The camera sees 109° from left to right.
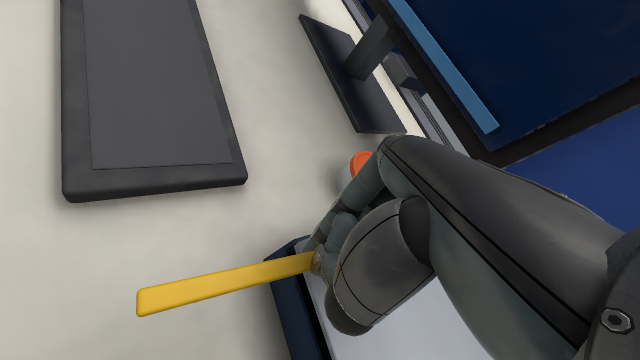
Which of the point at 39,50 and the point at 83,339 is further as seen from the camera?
the point at 39,50

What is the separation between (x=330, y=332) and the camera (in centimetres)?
17.6

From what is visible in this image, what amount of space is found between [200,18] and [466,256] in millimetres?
459

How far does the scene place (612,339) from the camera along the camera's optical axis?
38 millimetres

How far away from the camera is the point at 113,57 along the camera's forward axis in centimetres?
24.8

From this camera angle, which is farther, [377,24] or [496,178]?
[377,24]

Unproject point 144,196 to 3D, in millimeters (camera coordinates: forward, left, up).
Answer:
(223, 169, -16)

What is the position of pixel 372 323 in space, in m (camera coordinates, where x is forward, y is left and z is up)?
(0.100, -0.023, -0.062)

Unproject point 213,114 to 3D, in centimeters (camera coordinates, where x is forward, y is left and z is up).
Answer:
(28.1, 13.0, 8.0)

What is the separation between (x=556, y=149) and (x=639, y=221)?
77.5 centimetres

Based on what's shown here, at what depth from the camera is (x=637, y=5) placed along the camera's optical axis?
0.23 metres

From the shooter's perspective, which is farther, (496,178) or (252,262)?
(252,262)

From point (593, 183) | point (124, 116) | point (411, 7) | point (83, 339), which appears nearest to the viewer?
point (83, 339)

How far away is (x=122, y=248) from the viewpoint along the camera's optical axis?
19.6cm

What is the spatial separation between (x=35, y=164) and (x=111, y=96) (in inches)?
3.30

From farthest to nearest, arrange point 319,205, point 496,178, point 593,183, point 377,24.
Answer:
point 593,183, point 377,24, point 319,205, point 496,178

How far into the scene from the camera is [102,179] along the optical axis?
0.19 meters

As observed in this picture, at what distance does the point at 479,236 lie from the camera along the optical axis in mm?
61

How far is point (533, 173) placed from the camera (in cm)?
231.5

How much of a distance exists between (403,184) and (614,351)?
68mm

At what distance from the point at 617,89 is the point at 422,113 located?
17.91 inches

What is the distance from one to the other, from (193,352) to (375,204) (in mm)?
190

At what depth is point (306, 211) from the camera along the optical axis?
314mm
